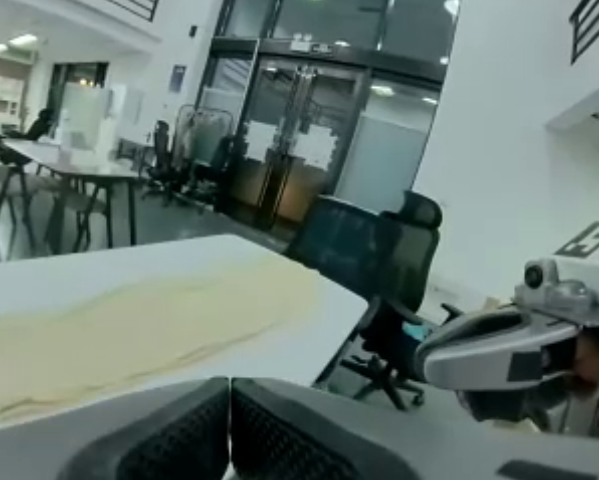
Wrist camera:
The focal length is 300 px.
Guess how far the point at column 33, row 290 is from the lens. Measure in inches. 17.0 inches.
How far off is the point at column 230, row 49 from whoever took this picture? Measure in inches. 166.5 inches.
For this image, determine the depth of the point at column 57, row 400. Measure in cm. 27.2 centimeters.
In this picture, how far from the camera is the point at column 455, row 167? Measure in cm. 327.5 centimeters.
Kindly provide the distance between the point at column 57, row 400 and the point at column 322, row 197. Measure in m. 1.482 meters.
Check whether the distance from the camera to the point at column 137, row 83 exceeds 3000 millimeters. Yes.
